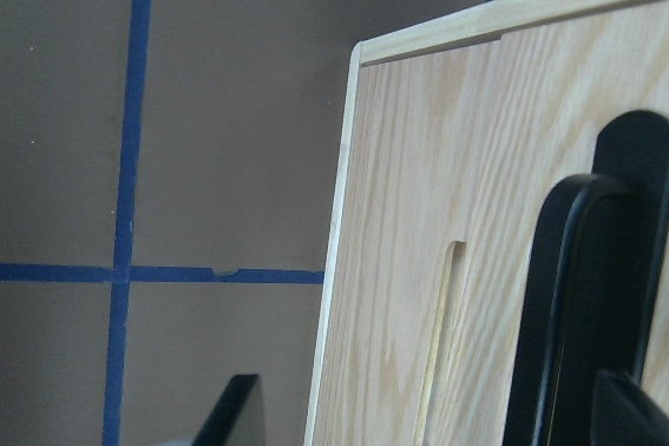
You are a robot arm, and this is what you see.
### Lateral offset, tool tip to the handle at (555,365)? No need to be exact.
4 centimetres to the right.

